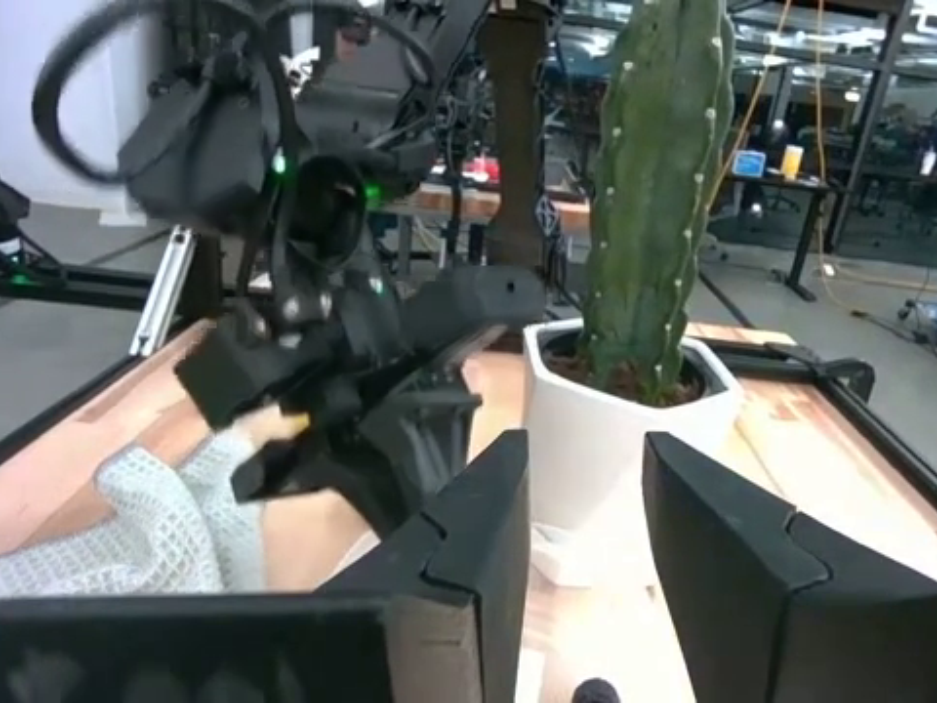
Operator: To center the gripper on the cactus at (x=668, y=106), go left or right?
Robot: Going by the photo, right.
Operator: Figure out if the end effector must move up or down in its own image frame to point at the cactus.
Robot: Head up to aim at the cactus.
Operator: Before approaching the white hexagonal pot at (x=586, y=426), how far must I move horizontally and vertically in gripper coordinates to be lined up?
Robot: You'd move 1.5 cm right and 11.2 cm down.
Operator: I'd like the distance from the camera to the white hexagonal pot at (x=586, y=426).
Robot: Its depth is about 36.3 cm.
